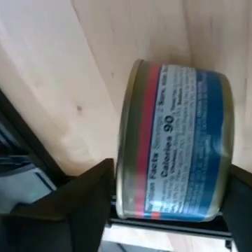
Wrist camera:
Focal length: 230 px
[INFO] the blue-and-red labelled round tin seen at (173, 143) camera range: 8 cm.
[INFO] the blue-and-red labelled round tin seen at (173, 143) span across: 4 cm.
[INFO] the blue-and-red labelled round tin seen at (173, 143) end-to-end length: 7 cm.
